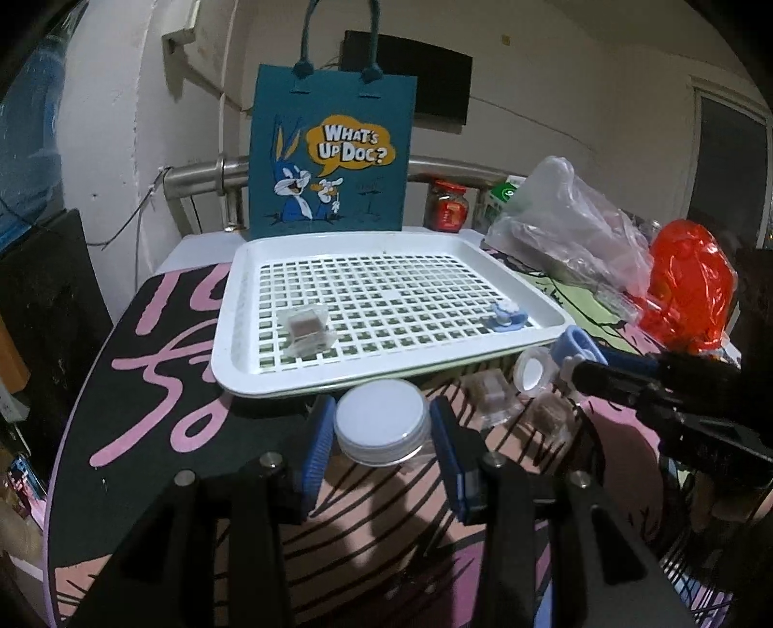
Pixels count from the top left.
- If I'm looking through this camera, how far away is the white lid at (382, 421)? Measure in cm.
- I'd estimate 10.8 centimetres.
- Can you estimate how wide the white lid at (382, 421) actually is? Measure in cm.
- Probably around 3.6 centimetres.
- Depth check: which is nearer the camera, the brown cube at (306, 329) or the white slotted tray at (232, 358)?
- That would be the white slotted tray.
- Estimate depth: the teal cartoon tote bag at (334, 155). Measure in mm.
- That's 405 millimetres.
